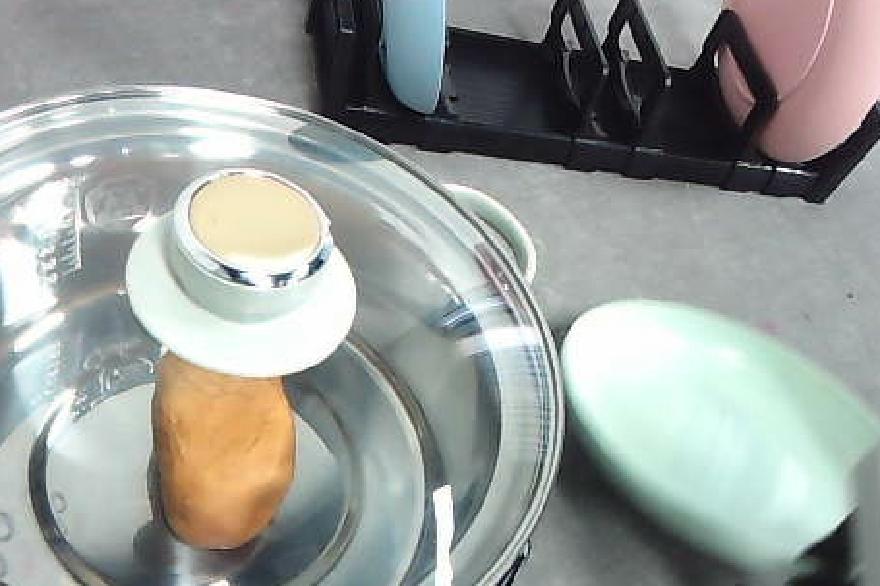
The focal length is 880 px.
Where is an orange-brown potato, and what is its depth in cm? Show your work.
Location: (223, 451)
Edges: (154, 450), (295, 455)
Apparent span = sqrt((295 - 154)^2 + (455 - 450)^2) = 141 px
Real span: about 5.3 cm
Depth = focal length * real span / apparent span = 880 * 5.3 / 141 = 33.1 cm
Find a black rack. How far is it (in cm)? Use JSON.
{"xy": [588, 115], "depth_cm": 61.7}
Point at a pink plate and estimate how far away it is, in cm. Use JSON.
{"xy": [821, 39], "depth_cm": 56.4}
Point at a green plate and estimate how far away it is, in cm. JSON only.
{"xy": [704, 426], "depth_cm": 51.7}
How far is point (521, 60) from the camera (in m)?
0.671
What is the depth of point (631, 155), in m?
0.638
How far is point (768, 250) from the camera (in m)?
0.649
